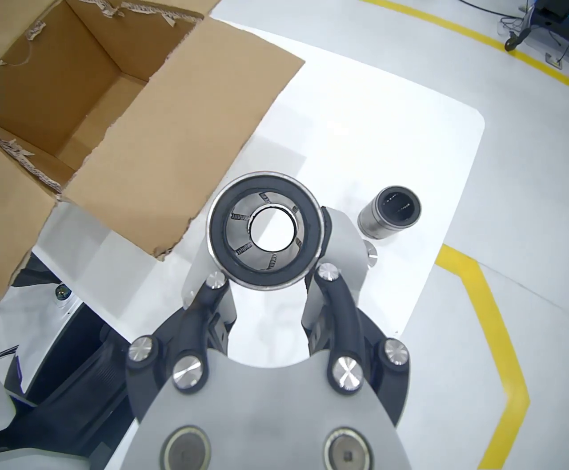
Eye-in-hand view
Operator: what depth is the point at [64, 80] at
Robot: 33.7 cm
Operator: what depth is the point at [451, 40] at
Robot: 115.1 cm
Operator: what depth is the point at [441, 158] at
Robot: 30.9 cm
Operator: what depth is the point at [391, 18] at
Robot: 123.7 cm
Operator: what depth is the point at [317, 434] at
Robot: 4.7 cm
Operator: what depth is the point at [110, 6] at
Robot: 25.6 cm
